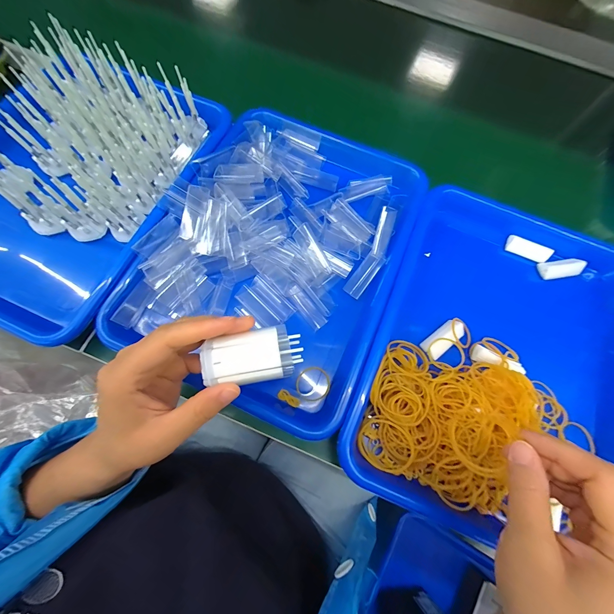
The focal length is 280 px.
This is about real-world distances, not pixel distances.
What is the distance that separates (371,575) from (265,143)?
599 mm

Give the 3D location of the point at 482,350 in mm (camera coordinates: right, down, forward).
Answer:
(174, 43, 275)

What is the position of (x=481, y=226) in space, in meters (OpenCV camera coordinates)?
(0.212, -0.098, 0.335)

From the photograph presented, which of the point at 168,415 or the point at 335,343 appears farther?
the point at 335,343

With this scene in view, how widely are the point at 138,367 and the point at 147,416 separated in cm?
3.4

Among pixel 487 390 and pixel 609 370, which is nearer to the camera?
pixel 487 390

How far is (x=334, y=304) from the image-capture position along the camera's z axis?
0.987 feet

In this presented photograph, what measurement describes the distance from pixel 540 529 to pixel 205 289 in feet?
0.997

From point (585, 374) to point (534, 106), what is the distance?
1.468m

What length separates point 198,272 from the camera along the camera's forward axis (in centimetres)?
28.2

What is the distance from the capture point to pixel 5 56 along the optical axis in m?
0.338

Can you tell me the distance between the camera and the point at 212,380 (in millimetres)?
188

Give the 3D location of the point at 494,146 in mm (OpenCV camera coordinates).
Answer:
(903, -770, 1333)

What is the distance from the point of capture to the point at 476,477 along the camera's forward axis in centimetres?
24.2

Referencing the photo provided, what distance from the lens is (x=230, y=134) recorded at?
33.6 cm

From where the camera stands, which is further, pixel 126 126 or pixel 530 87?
pixel 530 87

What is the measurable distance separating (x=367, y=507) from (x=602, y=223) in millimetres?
540

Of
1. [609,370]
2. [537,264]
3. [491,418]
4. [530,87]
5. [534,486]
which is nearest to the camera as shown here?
[534,486]

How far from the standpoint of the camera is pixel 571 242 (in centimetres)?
32.0

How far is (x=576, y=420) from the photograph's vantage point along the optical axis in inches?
10.95

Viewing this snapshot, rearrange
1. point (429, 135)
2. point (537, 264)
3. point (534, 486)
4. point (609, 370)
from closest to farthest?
point (534, 486) < point (609, 370) < point (537, 264) < point (429, 135)

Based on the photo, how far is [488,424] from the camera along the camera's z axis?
23.6cm

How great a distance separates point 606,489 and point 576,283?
0.255 metres
